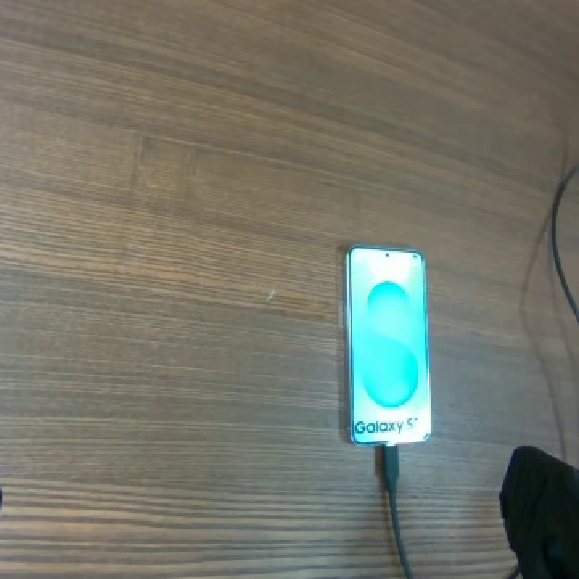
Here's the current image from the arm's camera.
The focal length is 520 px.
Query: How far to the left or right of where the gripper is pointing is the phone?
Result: right by 10.1 cm
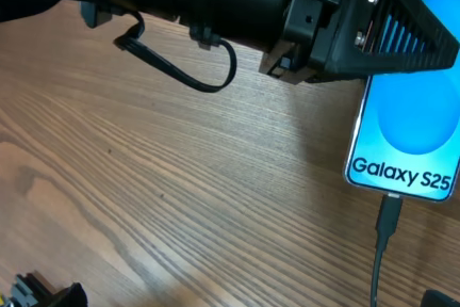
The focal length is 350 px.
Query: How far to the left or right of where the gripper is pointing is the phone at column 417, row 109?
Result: right by 9.6 cm
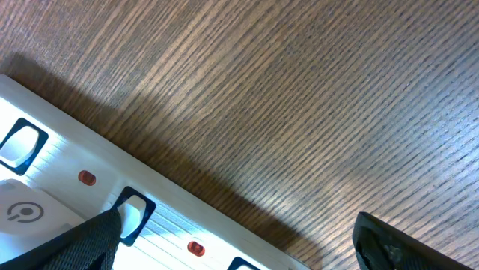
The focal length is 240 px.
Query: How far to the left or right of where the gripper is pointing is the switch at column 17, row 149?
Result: left by 9.3 cm
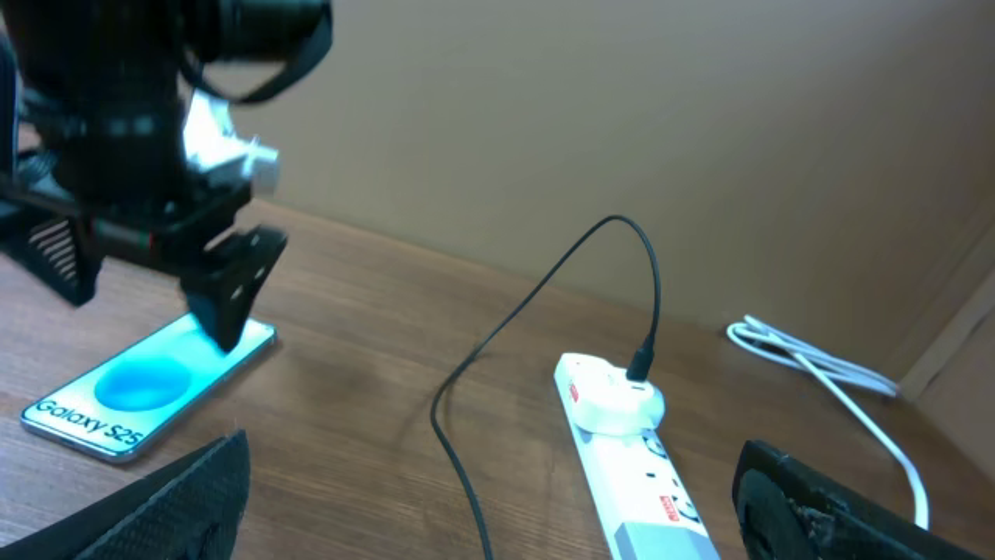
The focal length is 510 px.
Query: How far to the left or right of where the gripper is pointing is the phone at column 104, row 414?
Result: left by 22.5 cm
